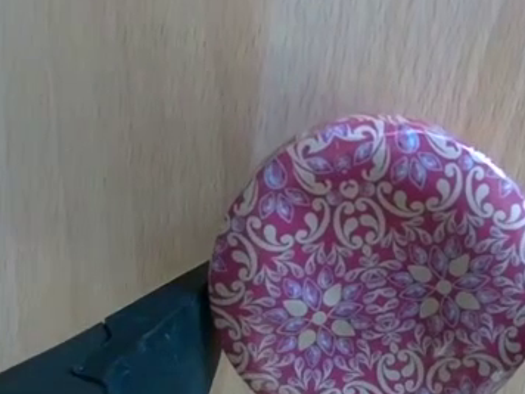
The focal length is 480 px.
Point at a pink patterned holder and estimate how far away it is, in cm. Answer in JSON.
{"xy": [378, 267], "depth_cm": 8.3}
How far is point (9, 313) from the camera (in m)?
0.128
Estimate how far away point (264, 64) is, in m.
0.115
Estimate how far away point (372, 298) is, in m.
0.084
